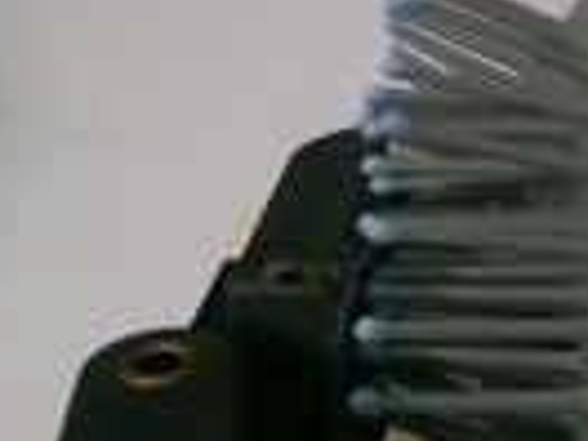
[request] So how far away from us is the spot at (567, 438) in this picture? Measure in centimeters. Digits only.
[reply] 8.0
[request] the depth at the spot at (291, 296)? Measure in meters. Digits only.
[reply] 0.076
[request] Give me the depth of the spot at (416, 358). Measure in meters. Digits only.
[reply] 0.080
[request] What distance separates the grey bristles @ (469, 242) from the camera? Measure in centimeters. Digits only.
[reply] 8.1
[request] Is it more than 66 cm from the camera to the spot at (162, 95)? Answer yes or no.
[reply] no
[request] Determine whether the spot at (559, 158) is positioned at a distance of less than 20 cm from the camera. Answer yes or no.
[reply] yes
